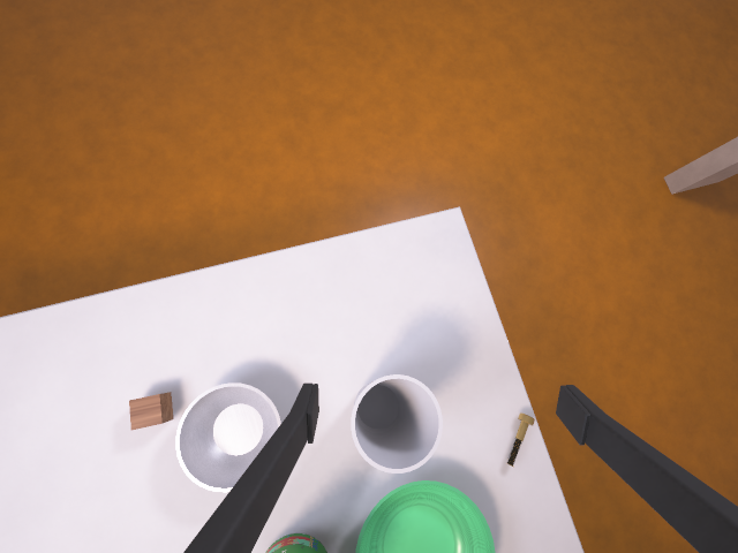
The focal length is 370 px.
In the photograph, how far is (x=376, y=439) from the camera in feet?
1.095

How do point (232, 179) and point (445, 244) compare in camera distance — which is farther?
point (232, 179)

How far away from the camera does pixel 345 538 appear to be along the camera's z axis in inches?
13.80

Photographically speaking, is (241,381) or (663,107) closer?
(241,381)

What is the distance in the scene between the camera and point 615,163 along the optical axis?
1263mm

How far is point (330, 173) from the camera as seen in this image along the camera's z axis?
1.137 metres

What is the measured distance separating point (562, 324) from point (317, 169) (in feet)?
2.847

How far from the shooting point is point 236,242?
1057 millimetres

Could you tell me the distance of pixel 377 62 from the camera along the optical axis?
1247 millimetres

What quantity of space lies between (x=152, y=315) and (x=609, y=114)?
1.535 meters

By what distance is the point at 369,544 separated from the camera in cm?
33.9

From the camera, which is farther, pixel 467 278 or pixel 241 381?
pixel 467 278

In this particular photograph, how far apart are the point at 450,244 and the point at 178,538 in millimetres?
391

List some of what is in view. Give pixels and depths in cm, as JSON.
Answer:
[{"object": "cup", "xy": [396, 423], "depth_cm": 36.5}, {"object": "bowl", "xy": [224, 434], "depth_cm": 35.5}, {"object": "cube", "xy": [151, 410], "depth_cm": 33.3}, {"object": "bolt", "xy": [520, 436], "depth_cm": 37.9}]

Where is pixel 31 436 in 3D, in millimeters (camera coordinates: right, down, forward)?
(-308, 146, 341)

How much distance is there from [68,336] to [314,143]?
929 millimetres

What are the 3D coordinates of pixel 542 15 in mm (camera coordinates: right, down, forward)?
(639, -962, 1375)

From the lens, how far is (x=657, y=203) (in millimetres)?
1246
